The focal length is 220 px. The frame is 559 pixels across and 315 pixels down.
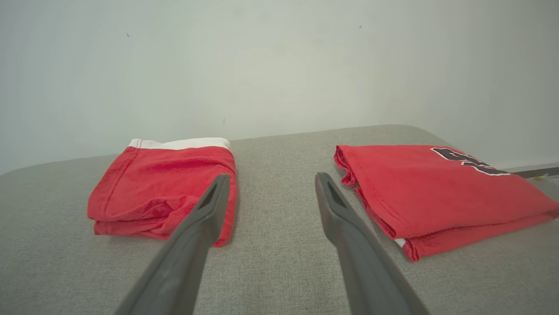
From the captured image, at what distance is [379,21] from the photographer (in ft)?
1.692

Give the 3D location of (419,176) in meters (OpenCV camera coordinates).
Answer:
(0.162, 0.002, 0.245)

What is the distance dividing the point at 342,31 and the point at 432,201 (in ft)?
1.625

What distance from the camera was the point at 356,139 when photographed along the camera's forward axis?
1.398 ft

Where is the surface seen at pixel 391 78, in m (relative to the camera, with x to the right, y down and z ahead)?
(0.311, -0.264, 0.584)

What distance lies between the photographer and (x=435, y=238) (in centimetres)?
19.9

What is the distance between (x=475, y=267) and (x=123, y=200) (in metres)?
0.357

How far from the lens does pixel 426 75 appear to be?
0.580 m

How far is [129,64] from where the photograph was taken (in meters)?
0.549

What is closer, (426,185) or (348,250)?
(348,250)

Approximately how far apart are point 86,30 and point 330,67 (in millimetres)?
627

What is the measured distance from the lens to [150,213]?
0.715ft

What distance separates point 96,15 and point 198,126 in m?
0.349

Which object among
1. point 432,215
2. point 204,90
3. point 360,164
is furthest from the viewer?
point 204,90

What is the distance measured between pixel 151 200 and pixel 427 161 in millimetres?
334

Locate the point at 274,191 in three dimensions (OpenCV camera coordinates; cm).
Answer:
(-0.8, 2.4, 29.3)

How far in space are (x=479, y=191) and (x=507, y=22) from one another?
0.629 m

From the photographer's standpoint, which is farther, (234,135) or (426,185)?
(234,135)

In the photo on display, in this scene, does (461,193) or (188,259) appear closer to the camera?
(188,259)

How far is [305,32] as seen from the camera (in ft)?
1.727

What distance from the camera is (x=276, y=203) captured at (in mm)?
274

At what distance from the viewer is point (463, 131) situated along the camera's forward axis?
2.171ft

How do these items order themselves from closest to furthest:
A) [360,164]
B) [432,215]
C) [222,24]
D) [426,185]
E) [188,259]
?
[188,259], [432,215], [426,185], [360,164], [222,24]
